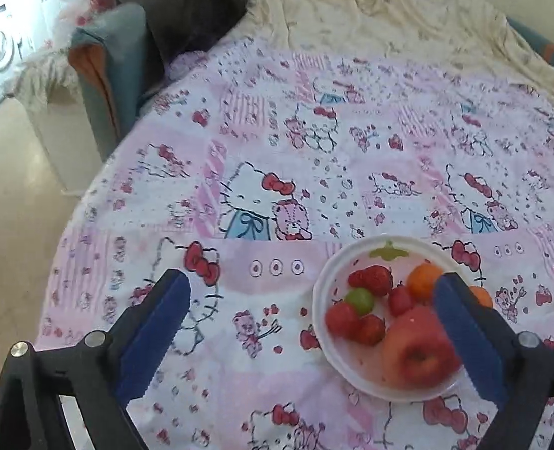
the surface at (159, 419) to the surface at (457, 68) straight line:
112.6 centimetres.
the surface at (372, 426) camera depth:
23.9 centimetres.
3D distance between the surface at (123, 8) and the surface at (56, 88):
29.2 centimetres.
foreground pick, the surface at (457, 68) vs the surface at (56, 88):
The surface at (56, 88).
